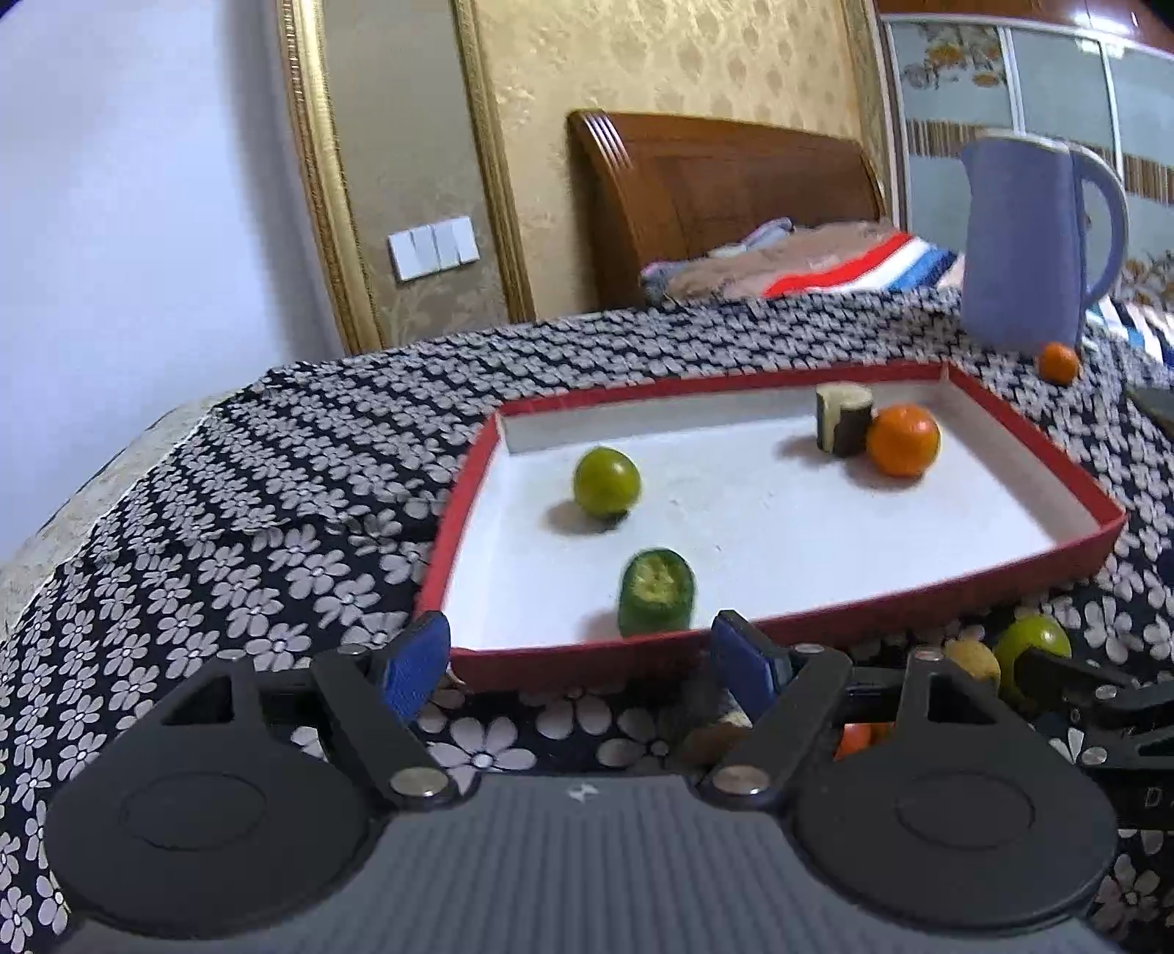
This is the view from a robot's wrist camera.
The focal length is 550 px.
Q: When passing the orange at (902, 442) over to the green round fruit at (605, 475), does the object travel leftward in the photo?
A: Yes.
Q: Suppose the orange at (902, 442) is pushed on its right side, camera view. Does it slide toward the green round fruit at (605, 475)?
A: Yes.
